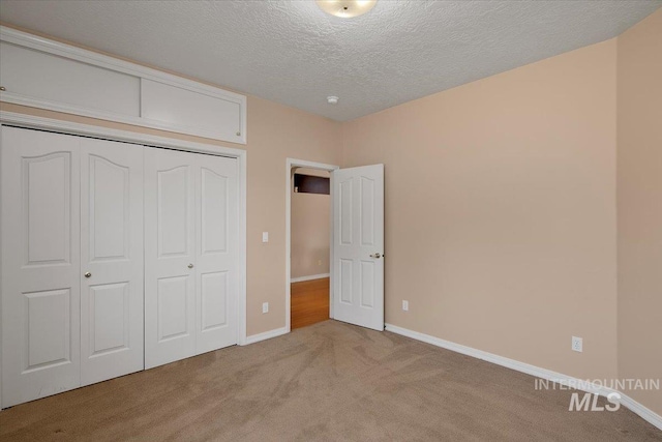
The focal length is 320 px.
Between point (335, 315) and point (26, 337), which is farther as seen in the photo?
point (335, 315)

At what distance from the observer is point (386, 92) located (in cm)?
342

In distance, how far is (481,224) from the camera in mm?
3115

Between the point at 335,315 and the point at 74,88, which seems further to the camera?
the point at 335,315

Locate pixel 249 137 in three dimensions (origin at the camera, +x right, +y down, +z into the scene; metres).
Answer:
(-0.90, -0.93, 3.50)

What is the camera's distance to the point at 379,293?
3863 millimetres

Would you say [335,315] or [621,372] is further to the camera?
[335,315]

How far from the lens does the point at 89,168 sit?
2582 mm

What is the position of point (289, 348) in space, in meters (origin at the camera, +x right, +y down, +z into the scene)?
(-0.44, 1.35, 3.35)

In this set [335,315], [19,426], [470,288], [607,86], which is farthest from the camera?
[335,315]

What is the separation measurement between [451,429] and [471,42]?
2774 mm

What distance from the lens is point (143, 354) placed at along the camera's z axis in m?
2.84

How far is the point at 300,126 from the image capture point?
3.98 metres

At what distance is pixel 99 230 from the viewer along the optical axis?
2.63 m

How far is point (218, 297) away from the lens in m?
3.34

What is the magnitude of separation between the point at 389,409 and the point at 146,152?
2.93m

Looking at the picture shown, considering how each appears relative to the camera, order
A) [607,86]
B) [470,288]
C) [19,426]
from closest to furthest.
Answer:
1. [19,426]
2. [607,86]
3. [470,288]

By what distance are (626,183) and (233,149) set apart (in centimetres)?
340

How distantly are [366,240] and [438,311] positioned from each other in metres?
1.17

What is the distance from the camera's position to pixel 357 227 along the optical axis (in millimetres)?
4109

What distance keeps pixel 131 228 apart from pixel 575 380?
12.9ft

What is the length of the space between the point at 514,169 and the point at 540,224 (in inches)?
21.3

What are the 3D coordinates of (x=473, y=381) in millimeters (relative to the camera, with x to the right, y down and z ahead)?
(1196, 1348, 2658)
